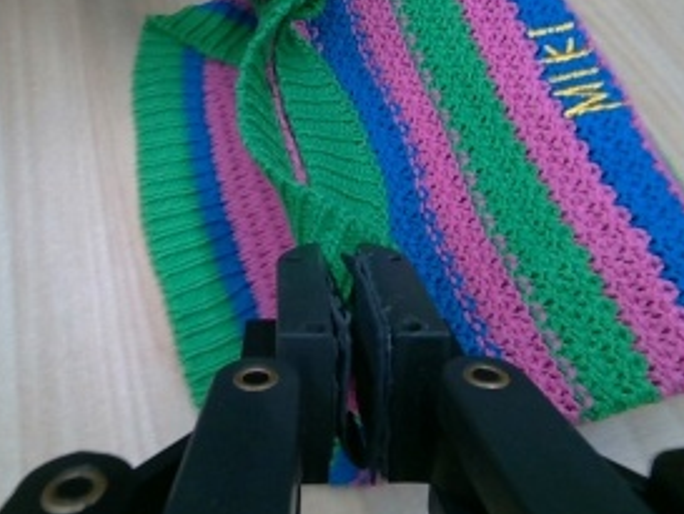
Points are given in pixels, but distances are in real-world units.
* **the spot at pixel (21, 166) / the spot at pixel (186, 327) distance:** 7cm
* **estimated depth of the spot at pixel (379, 33):** 16cm
* **the spot at pixel (602, 166) camera range:** 14cm
* **estimated depth of the spot at pixel (186, 327):** 14cm
